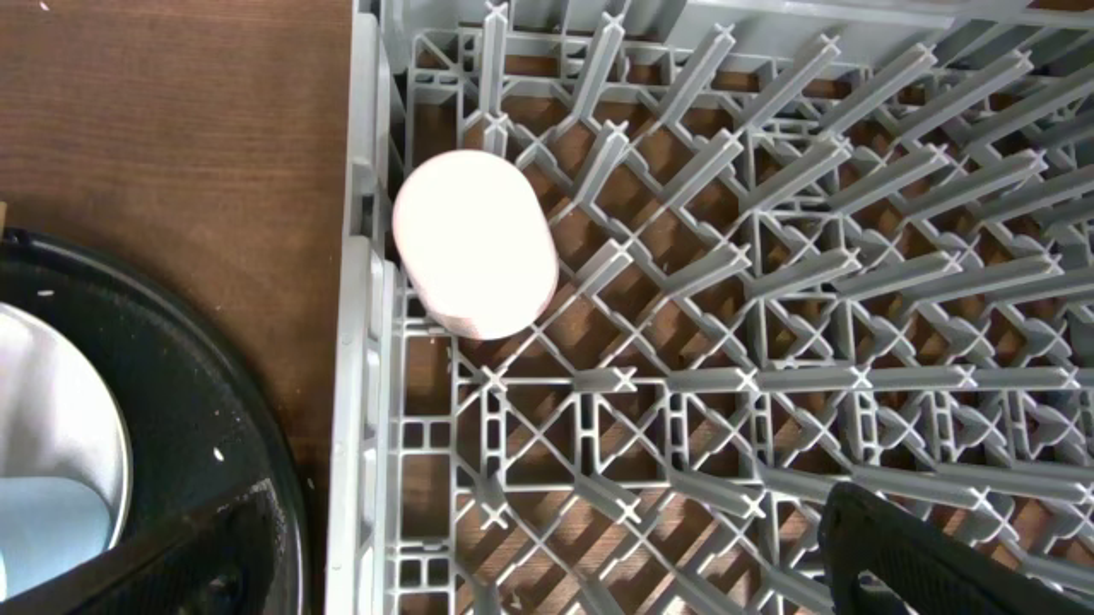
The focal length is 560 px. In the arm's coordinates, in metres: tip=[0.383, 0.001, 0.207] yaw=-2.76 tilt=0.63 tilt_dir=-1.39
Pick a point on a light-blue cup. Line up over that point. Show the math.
Light-blue cup: at (55, 515)
Going straight down, the gripper lands at: (488, 445)
Error right in the image ~ -0.188 m
Error up in the image ~ -0.029 m
Image right, in the arm's axes = (cos(yaw), sin(yaw)) = (cos(-2.76), sin(-2.76)) = (-0.928, -0.372)
Image up, in the arm's axes = (-sin(yaw), cos(yaw)) = (0.372, -0.928)
Move = error right * image right + error up * image up = -0.188 * (-0.928, -0.372) + (-0.029) * (0.372, -0.928) = (0.164, 0.097) m
New position = tip + move = (0.383, 0.001) + (0.164, 0.097) = (0.547, 0.098) m
Length of the move = sqrt(0.164**2 + 0.097**2) = 0.191 m
Lined up before moving (within 0.02 m)? 0.191 >= 0.02, so no
